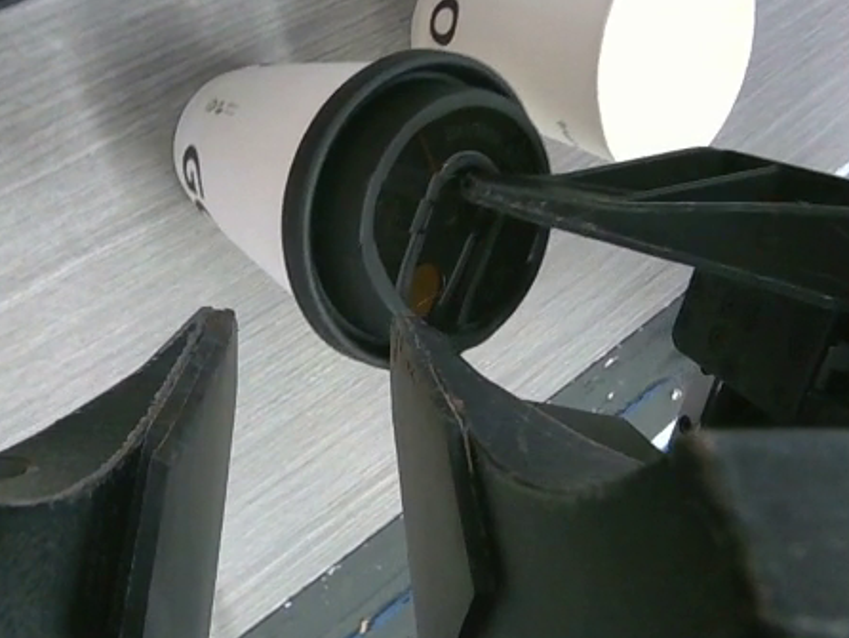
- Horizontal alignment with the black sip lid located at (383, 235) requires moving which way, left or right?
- Right
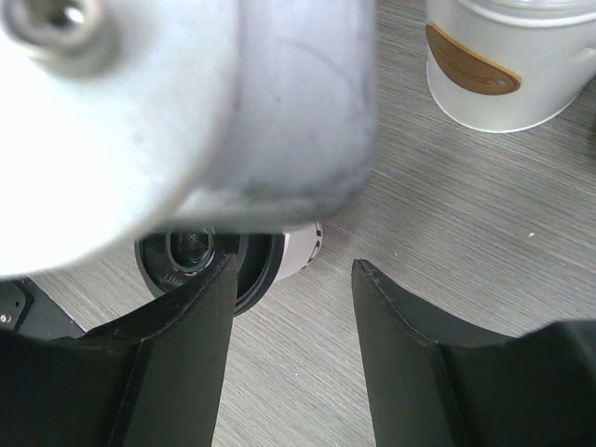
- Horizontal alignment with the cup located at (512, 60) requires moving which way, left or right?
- Right
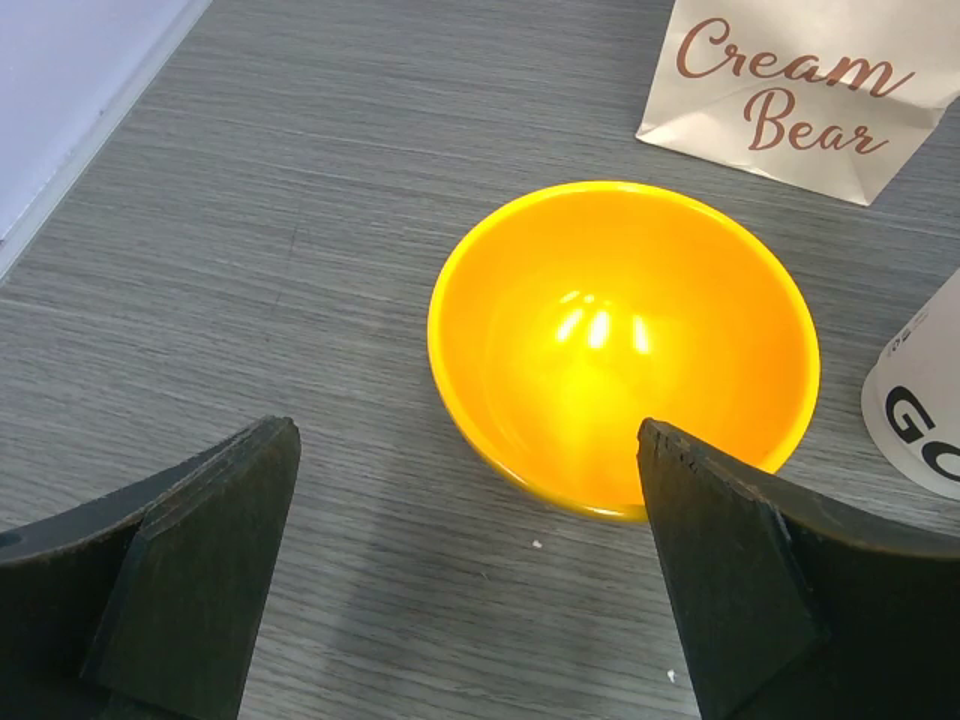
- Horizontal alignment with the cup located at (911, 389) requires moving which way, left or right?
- Right
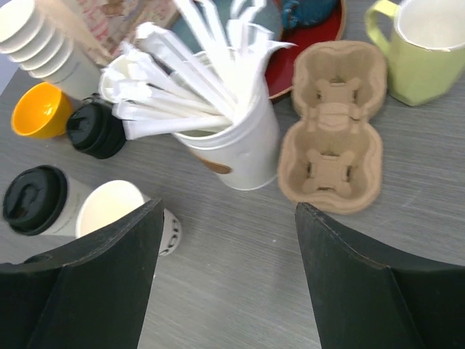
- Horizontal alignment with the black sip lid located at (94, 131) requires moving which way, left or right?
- Left
